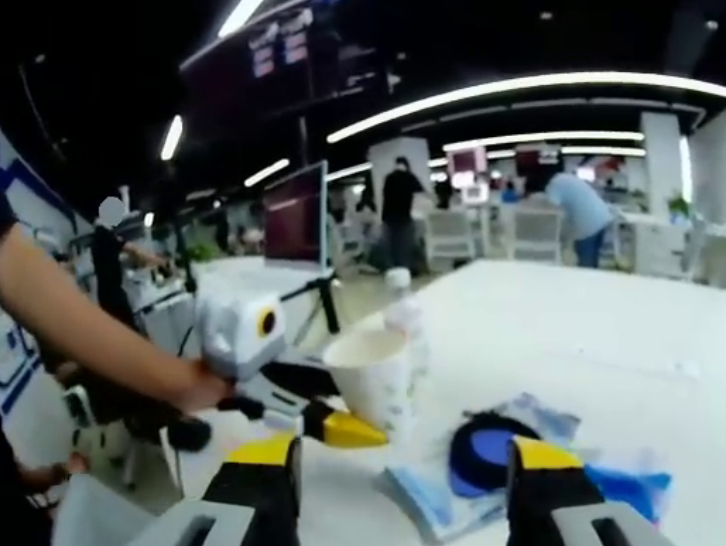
Question: I'm curious how wide the paper cup is. Use cm. Reply in plain English.
Answer: Looks like 5.8 centimetres.

